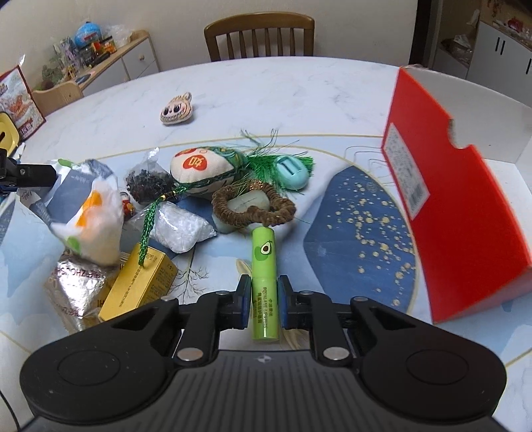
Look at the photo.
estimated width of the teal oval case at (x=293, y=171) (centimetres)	3.2
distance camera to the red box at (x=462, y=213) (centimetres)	12.7
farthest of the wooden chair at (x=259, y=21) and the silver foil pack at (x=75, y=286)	wooden chair
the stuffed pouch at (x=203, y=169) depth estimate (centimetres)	21.1
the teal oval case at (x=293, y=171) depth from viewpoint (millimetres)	236
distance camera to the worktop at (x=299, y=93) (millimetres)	352
